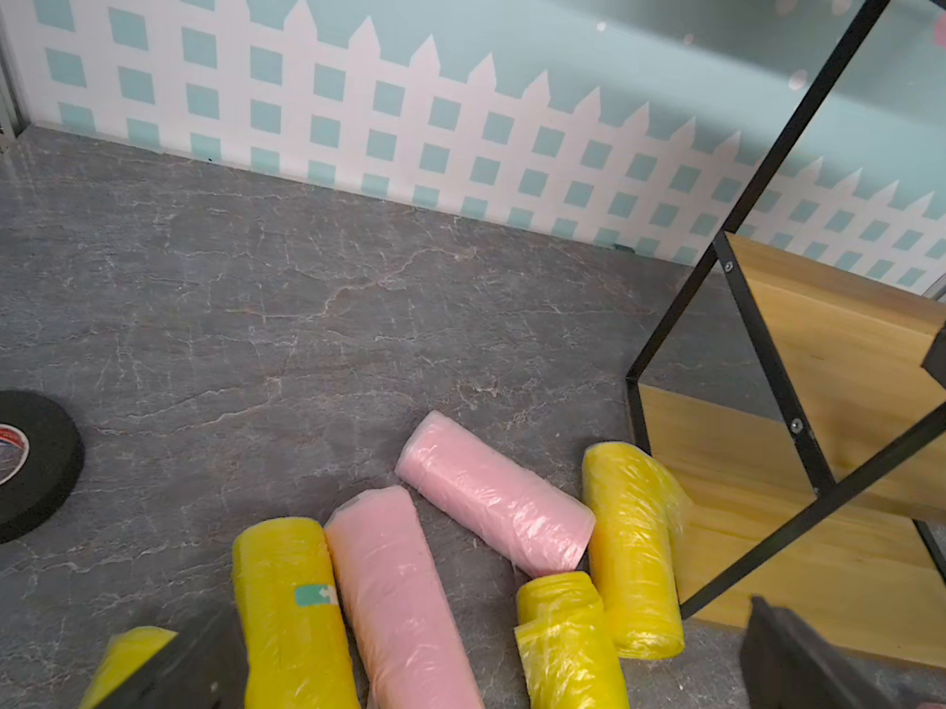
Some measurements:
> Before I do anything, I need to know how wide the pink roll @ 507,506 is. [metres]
Best guess: 0.050 m.
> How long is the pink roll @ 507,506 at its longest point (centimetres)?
Estimated 13.2 cm.
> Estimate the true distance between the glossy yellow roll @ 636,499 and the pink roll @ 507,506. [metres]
My estimate is 0.091 m.
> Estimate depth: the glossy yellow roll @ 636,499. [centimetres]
37.1 cm, roughly.
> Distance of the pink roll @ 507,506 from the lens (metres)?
I'd estimate 0.352 m.
